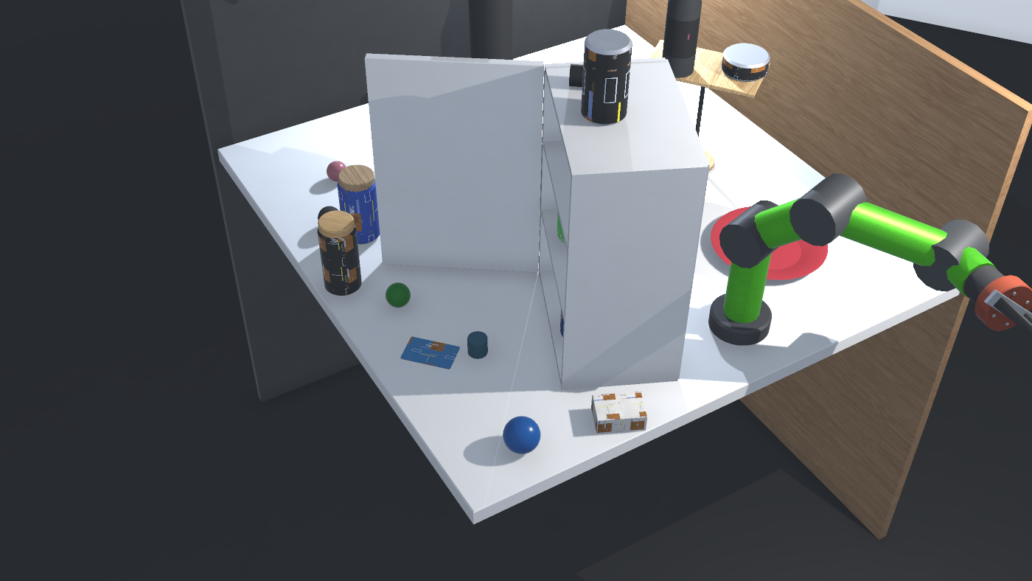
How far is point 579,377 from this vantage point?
1887 mm

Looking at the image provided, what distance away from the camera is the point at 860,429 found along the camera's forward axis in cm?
250.8

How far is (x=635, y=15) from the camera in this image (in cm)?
271.4

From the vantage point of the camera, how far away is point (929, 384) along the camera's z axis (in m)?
2.271

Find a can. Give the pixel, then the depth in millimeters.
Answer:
[606,77], 1651 millimeters

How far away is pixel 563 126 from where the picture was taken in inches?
67.20

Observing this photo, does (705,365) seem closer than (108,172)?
Yes

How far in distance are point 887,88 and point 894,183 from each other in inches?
6.98

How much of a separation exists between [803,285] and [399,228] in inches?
27.98

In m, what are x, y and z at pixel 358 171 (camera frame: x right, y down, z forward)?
(-0.277, -0.210, 2.105)

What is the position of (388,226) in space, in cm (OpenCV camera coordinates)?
(-22.1, -11.0, 206.3)

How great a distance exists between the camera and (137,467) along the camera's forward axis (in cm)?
271.7

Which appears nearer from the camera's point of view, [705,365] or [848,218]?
[848,218]

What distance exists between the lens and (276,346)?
2785 mm

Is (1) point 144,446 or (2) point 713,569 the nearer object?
(2) point 713,569

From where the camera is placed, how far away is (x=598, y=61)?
64.50 inches

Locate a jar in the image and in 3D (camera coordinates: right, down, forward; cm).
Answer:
(360, 200), at (-27.3, -15.7, 209.4)

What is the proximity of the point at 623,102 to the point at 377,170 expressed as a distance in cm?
48.7

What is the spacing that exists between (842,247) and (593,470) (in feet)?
2.775
